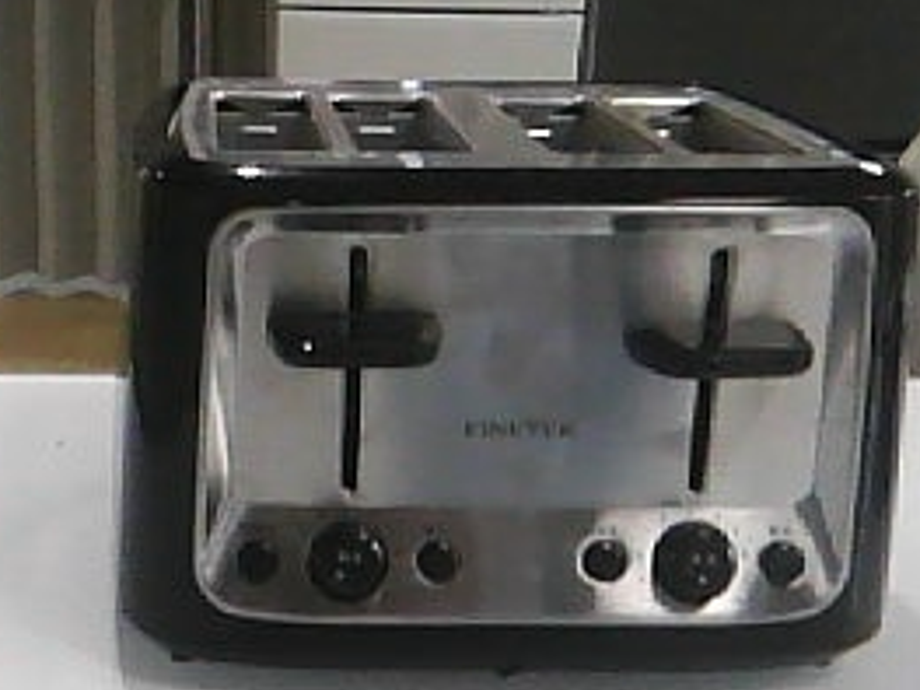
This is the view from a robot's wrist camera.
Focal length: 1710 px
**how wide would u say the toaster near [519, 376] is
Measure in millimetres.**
249 mm

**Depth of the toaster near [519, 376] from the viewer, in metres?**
0.552 m

